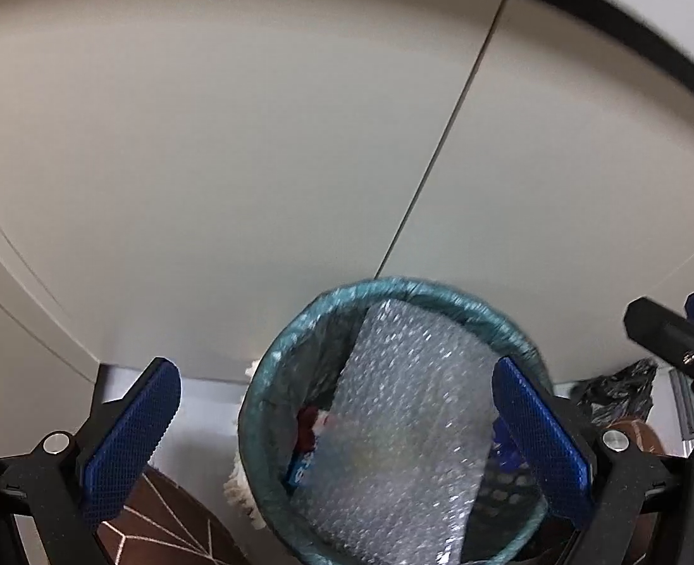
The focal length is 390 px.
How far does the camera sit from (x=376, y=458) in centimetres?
30.8

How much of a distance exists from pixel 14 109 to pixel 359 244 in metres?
0.282

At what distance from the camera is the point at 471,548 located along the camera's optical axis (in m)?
0.274

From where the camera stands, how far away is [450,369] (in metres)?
0.325

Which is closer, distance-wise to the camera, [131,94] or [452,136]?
[131,94]

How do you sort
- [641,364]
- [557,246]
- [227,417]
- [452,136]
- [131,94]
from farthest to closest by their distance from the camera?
[641,364] → [227,417] → [557,246] → [452,136] → [131,94]

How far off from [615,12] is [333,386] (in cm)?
48.4

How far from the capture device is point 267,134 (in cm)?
21.6

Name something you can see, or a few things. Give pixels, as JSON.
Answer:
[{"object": "round mesh trash bin", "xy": [275, 367]}, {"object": "brown mat", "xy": [174, 556]}]

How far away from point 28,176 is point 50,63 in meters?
0.119

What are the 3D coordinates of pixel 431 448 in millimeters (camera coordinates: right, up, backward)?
(69, -135, -291)

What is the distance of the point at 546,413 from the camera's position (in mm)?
81

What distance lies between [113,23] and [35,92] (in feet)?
0.255

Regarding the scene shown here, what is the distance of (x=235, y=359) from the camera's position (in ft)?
1.849

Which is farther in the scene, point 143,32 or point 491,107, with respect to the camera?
point 491,107

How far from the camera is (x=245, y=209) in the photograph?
0.273m

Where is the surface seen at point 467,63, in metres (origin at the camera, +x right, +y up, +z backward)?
(0.064, 0.113, -0.174)

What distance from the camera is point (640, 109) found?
18.2 centimetres
